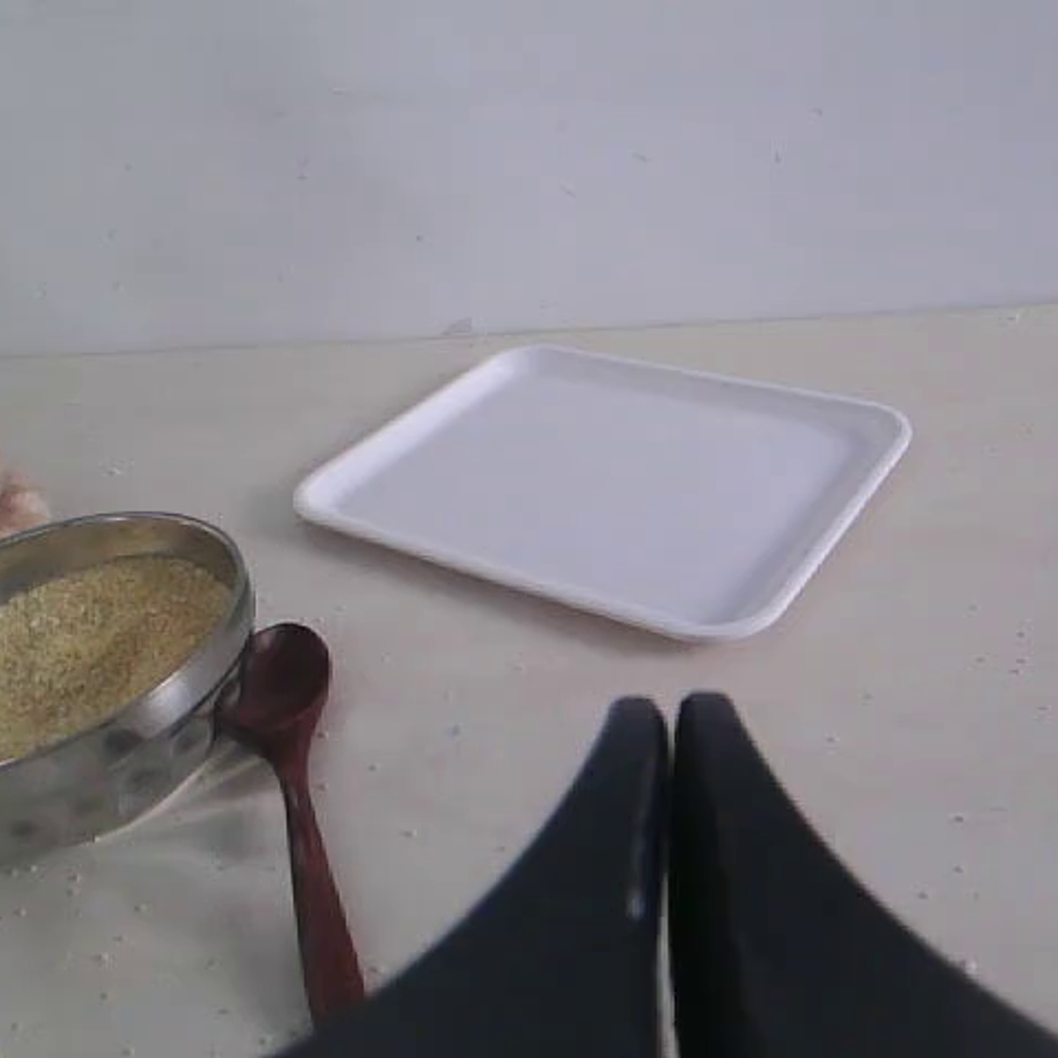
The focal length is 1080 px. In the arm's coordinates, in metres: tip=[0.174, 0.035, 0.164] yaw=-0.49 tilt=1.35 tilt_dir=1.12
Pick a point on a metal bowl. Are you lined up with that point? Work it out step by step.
Metal bowl: pixel (95, 781)
Where the gripper would land if it went straight down: below the picture
Error right in the picture ≈ -0.194 m
Error up in the picture ≈ 0.147 m
Picture right, in the arm's axes = (cos(yaw), sin(yaw)) = (cos(-0.49), sin(-0.49)) = (0.882, -0.471)
Picture up, in the arm's axes = (-sin(yaw), cos(yaw)) = (0.471, 0.882)
Move = error right × picture right + error up × picture up = -0.194 × (0.882, -0.471) + 0.147 × (0.471, 0.882) = (-0.102, 0.221) m
Target = tip + move = (0.174, 0.035) + (-0.102, 0.221) = (0.072, 0.256) m
Distance to move = √((-0.102)² + 0.221²) = 0.243 m
Lined up (within 0.02 m)? 0.243 ≥ 0.02, so no
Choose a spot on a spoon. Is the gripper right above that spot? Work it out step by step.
Spoon: pixel (272, 717)
Where the gripper would land if it went straight down: below the picture
Error right in the picture ≈ -0.165 m
Error up in the picture ≈ 0.199 m
Picture right, in the arm's axes = (cos(yaw), sin(yaw)) = (cos(-0.49), sin(-0.49)) = (0.882, -0.471)
Picture up, in the arm's axes = (-sin(yaw), cos(yaw)) = (0.471, 0.882)
Move = error right × picture right + error up × picture up = -0.165 × (0.882, -0.471) + 0.199 × (0.471, 0.882) = (-0.052, 0.253) m
Target = tip + move = (0.174, 0.035) + (-0.052, 0.253) = (0.122, 0.288) m
Distance to move = √((-0.052)² + 0.253²) = 0.258 m
Lined up (within 0.02 m)? 0.258 ≥ 0.02, so no
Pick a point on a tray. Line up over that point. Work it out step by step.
Tray: pixel (668, 501)
Where the gripper would land if it went straight down: below the picture
Error right in the picture ≈ -0.025 m
Error up in the picture ≈ 0.339 m
Picture right, in the arm's axes = (cos(yaw), sin(yaw)) = (cos(-0.49), sin(-0.49)) = (0.882, -0.471)
Picture up, in the arm's axes = (-sin(yaw), cos(yaw)) = (0.471, 0.882)
Move = error right × picture right + error up × picture up = -0.025 × (0.882, -0.471) + 0.339 × (0.471, 0.882) = (0.138, 0.311) m
Target = tip + move = (0.174, 0.035) + (0.138, 0.311) = (0.312, 0.346) m
Distance to move = √(0.138² + 0.311²) = 0.340 m
Lined up before the move (within 0.02 m)? 0.340 ≥ 0.02, so no
